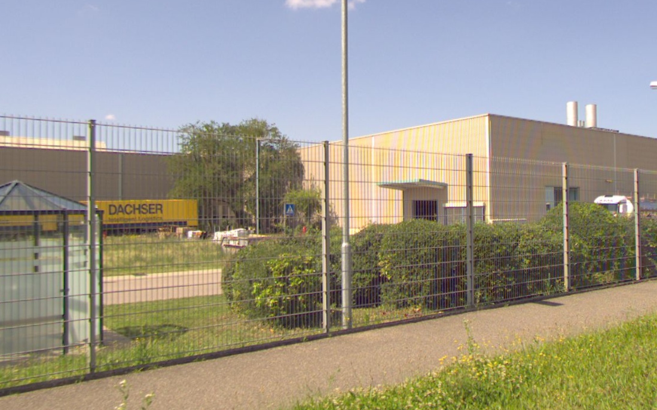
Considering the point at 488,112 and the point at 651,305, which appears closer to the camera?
the point at 651,305

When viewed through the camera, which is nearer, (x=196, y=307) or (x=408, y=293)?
(x=408, y=293)

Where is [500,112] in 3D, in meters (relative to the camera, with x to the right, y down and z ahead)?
(14.55, -7.56, 49.64)

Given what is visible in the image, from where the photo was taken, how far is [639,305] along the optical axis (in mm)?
8237

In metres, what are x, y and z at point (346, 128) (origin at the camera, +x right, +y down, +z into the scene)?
(0.22, -0.88, 7.05)

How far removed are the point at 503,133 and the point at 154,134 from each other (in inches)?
1877

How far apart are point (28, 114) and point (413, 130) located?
5301 centimetres

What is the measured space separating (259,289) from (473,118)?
44.2 m

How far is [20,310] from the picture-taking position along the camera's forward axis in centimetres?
951

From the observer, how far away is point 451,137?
172 ft

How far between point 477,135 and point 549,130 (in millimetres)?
8520

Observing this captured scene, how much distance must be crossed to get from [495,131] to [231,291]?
140 ft

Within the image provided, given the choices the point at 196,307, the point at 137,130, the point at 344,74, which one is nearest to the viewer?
the point at 137,130

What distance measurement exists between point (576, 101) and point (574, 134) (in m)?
21.2

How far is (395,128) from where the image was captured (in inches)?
2301

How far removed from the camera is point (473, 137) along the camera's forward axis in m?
50.3

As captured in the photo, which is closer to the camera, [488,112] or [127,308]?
[127,308]

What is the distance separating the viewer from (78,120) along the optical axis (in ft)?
16.3

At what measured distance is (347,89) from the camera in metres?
7.02

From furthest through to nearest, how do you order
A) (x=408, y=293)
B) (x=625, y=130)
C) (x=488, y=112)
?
(x=625, y=130)
(x=488, y=112)
(x=408, y=293)

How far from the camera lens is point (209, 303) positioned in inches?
606

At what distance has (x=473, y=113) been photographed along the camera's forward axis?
5004 centimetres

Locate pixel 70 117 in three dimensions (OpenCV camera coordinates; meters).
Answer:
(-2.13, -0.70, 5.01)
